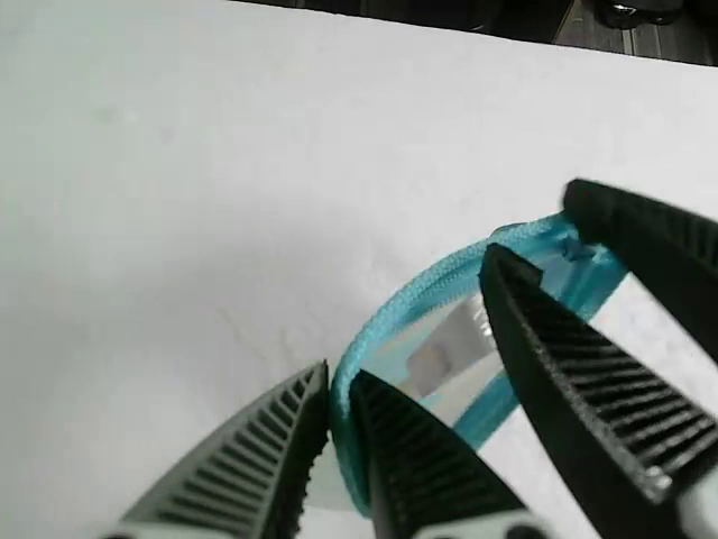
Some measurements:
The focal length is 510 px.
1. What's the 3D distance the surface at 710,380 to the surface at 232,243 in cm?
Straight line: 33.9 cm.
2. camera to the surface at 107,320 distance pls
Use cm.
I'd estimate 34.5 cm.
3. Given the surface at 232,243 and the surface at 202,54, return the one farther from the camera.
The surface at 202,54 sits farther back.
